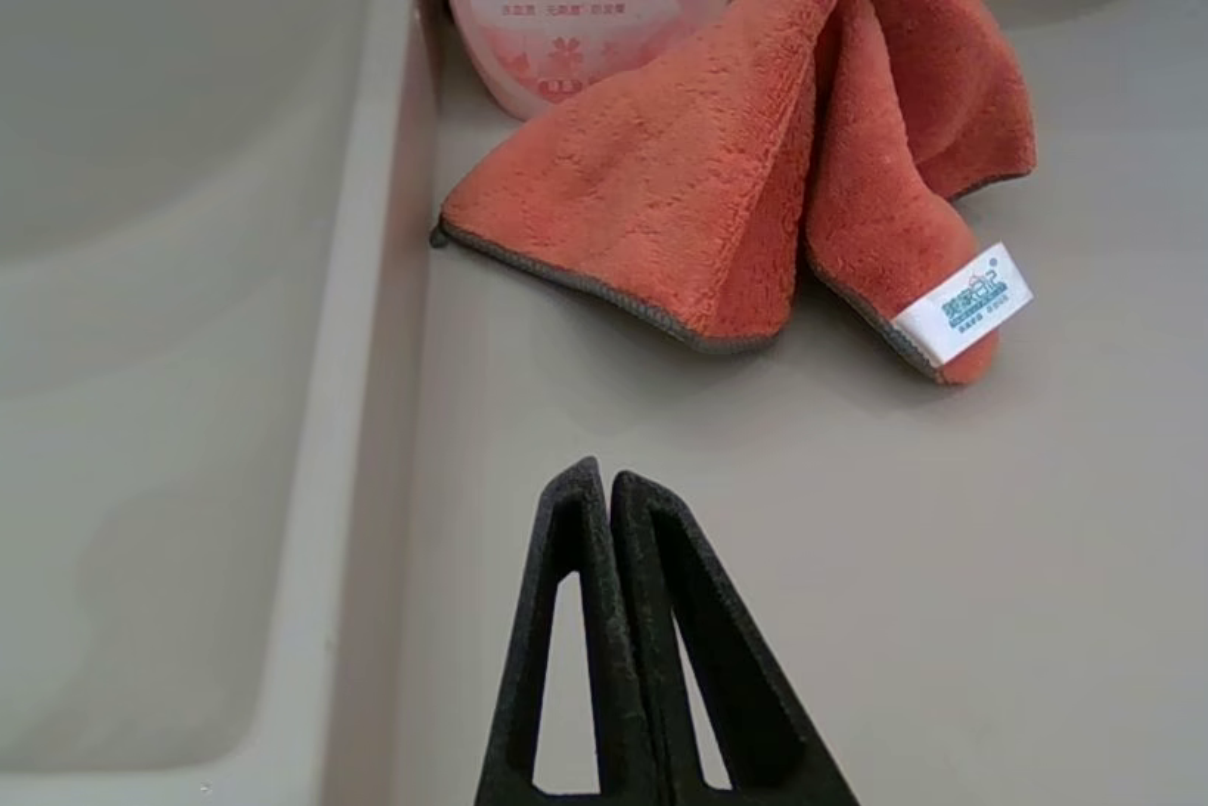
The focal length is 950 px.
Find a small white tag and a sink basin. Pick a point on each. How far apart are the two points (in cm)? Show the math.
Small white tag: pixel (965, 307), depth ≈ 28.5 cm
Sink basin: pixel (2, 639), depth ≈ 31.1 cm
Gap across the image ≈ 32.2 cm
Depth gap = 31.1 - 28.5 = 2.6 cm
Total distance = sqrt(gap across the image^2 + depth gap^2) = sqrt(32.2^2 + 2.6^2) = 32.3 cm
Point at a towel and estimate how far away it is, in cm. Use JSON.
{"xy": [637, 201], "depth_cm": 28.6}
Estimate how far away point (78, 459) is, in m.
0.357
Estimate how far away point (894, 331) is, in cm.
29.2
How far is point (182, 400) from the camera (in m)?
0.366
